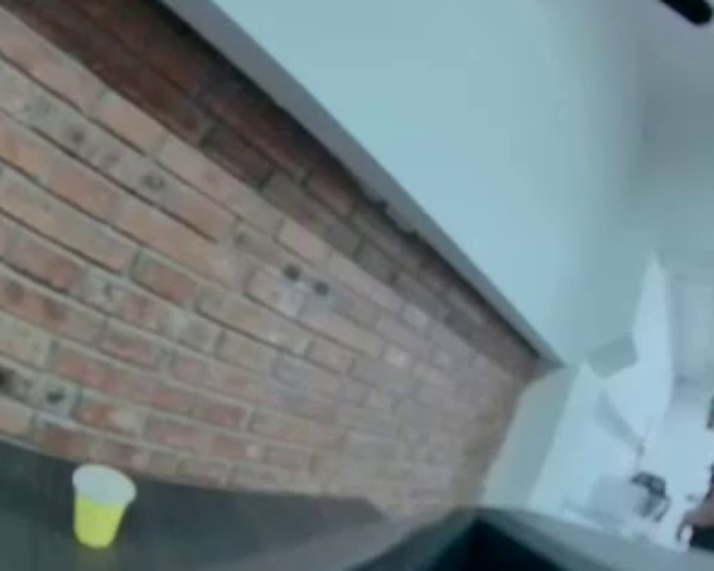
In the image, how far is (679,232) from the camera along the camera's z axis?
1191mm

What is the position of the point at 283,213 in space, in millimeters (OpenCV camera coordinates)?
(-136, -132, 692)

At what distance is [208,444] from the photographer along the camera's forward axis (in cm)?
64.5

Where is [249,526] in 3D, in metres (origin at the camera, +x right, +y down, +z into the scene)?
(-0.203, 0.394, 0.556)

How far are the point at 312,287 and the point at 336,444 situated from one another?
367mm

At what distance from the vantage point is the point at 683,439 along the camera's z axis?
11.268 ft

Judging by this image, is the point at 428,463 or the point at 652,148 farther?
the point at 652,148

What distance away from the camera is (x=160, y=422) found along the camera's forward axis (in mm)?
596

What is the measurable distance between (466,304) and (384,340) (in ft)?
1.010

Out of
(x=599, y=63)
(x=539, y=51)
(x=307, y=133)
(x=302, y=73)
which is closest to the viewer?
(x=302, y=73)

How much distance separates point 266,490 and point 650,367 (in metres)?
3.428

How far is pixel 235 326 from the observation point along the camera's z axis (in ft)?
2.176

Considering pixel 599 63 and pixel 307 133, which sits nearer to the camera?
pixel 307 133

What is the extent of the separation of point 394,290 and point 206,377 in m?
0.442

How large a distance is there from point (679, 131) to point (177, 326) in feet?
7.498

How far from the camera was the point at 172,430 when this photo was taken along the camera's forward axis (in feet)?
1.990

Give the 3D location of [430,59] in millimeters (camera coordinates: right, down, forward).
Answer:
(121, -451, 667)

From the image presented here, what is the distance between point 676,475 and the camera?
3.254 meters

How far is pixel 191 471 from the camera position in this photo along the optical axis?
0.626 metres

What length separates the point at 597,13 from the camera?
1062mm

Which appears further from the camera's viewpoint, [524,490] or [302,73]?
[524,490]

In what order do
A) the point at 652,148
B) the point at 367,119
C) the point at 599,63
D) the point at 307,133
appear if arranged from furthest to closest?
the point at 652,148 > the point at 599,63 > the point at 307,133 > the point at 367,119

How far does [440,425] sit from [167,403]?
74.3cm
